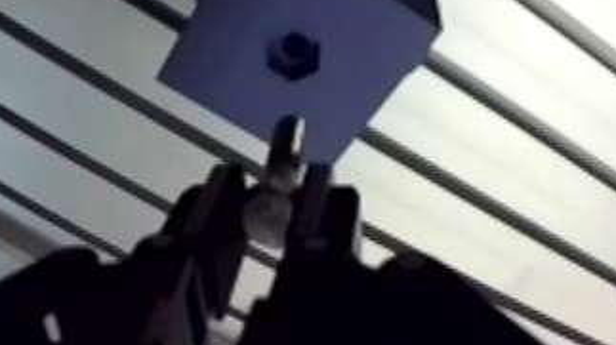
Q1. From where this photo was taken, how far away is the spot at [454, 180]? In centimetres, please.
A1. 36.9

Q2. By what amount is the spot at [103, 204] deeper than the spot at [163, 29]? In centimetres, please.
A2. 6.5

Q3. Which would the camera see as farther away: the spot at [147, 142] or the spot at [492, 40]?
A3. spot at [147, 142]

